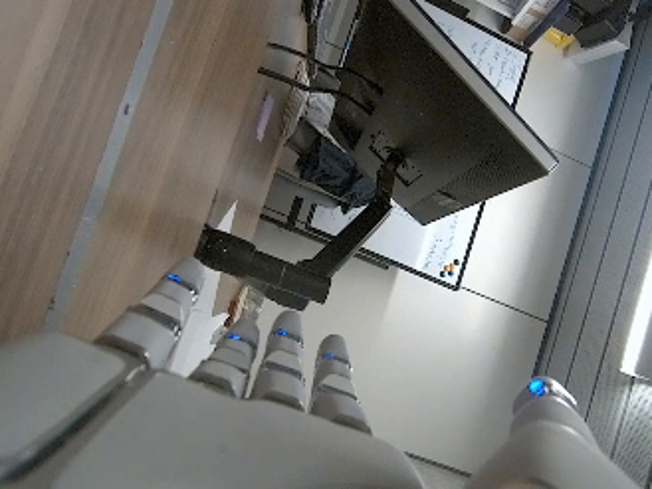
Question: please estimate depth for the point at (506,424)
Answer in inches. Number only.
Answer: 90.9

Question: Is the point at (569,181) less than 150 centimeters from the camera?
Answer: nope

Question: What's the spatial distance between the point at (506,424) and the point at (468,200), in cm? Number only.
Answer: 191.3

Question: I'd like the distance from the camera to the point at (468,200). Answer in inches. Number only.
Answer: 34.2

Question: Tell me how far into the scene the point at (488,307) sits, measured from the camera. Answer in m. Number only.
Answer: 2.375

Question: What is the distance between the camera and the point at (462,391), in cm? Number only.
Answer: 231.9

